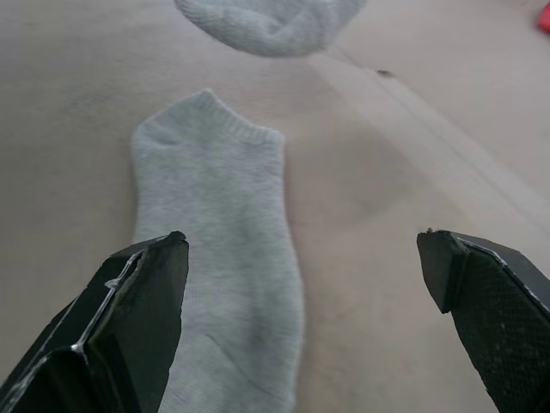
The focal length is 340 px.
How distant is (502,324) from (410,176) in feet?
0.427

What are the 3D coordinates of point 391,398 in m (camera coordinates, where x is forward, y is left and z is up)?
(0.118, -0.041, -0.069)

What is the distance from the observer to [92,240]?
151mm

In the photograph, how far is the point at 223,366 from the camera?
0.122m

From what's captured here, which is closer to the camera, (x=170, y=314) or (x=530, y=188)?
(x=170, y=314)

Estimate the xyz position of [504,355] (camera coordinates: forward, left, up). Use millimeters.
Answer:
(67, -46, -31)

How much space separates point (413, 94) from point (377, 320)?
17.1cm

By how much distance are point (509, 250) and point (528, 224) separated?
0.125 metres

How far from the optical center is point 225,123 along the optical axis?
205mm

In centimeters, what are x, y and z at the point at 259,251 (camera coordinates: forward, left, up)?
(15.2, 0.7, -2.1)

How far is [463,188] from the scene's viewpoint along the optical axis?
18.5cm

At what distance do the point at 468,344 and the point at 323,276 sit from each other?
7.2 centimetres

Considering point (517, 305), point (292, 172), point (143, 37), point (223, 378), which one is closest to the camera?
point (517, 305)

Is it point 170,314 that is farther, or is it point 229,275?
point 229,275

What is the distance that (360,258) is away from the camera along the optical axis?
6.04 inches

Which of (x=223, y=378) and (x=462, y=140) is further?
(x=462, y=140)

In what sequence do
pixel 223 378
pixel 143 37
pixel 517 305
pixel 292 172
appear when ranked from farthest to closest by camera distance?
pixel 143 37, pixel 292 172, pixel 223 378, pixel 517 305

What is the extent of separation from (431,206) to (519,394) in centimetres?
12.3

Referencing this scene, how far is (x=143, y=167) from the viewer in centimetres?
18.0

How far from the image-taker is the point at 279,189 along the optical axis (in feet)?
0.575

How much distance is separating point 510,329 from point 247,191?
0.128 metres

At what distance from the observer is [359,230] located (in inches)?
6.42

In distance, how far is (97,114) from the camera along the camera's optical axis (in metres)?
0.205
